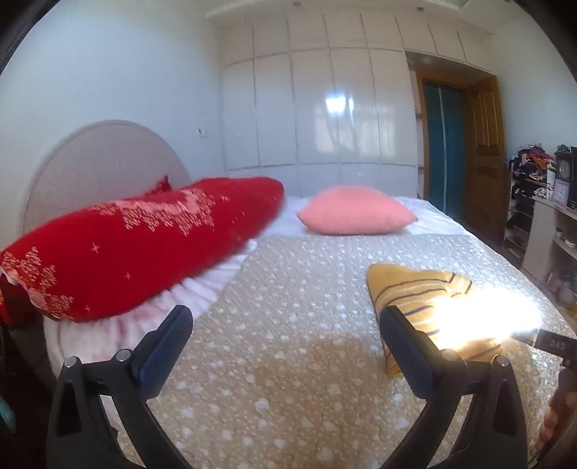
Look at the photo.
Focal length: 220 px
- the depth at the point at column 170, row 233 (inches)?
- approximately 18 inches
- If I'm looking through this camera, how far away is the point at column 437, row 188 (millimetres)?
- approximately 2619 millimetres
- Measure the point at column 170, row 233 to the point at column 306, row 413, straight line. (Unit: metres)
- approximately 0.44 metres
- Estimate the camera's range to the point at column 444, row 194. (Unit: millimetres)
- approximately 2615 millimetres
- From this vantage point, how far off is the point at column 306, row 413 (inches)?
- approximately 8 inches
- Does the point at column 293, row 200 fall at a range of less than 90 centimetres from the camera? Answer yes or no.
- no
